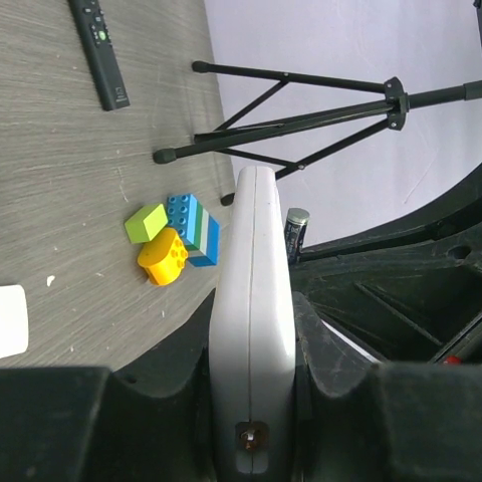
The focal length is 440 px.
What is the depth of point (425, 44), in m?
0.744
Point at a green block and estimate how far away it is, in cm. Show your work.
Location: (148, 221)
Edge pixels: (129, 238), (163, 209)
Apparent span = sqrt((163 - 129)^2 + (238 - 209)^2) = 45 px
Actual span ≈ 5.2 cm
Depth = focal length * actual span / apparent span = 440 * 5.2 / 45 = 50.8 cm
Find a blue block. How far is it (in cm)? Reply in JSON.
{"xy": [207, 260], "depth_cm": 60.1}
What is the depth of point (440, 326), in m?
0.197
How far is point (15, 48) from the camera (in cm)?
34.2
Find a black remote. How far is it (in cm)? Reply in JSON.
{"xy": [115, 100], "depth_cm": 44.9}
